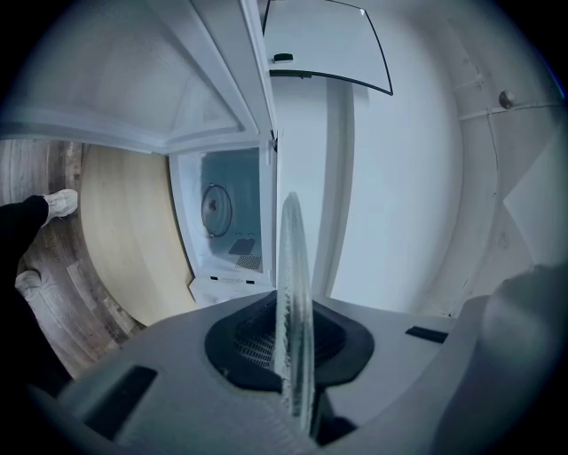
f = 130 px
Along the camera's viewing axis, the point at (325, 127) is 85.1 cm out.
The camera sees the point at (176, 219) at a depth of 28.2 cm.
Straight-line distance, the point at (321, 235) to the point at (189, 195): 97.7 cm.
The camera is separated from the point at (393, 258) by 100.8 cm.
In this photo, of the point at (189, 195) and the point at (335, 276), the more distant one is the point at (335, 276).
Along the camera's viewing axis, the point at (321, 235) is 107.8 cm out.
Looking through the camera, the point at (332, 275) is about 111.2 cm away.
